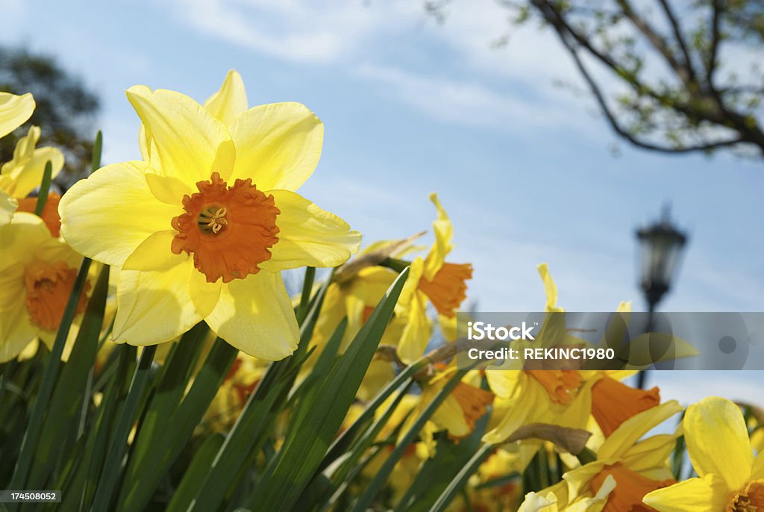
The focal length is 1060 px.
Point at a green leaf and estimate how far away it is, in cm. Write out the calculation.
Position in the image: (48, 384)
Edge pixels: (10, 510), (86, 257)
Size in pixels = √((86 - 10)² + (510 - 257)²) = 264 px
True size ≈ 8.9 cm
Distance = focal length × true size / size in pixels = 1060 × 8.9 / 264 = 35.7 cm
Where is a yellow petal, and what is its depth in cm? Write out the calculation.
Position in the image: (113, 213)
Edge pixels: (61, 231), (179, 205)
Size in pixels = √((179 - 61)² + (231 - 205)²) = 121 px
True size ≈ 3.7 cm
Distance = focal length × true size / size in pixels = 1060 × 3.7 / 121 = 32.4 cm
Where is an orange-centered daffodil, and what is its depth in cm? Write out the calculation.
Position in the image: (208, 219)
Edge pixels: (155, 342), (258, 106)
Size in pixels = √((258 - 155)² + (342 - 106)²) = 257 px
True size ≈ 8.0 cm
Distance = focal length × true size / size in pixels = 1060 × 8.0 / 257 = 33.0 cm
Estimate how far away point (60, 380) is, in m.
0.37
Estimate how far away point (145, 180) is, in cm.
33.1
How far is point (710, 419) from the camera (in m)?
0.33
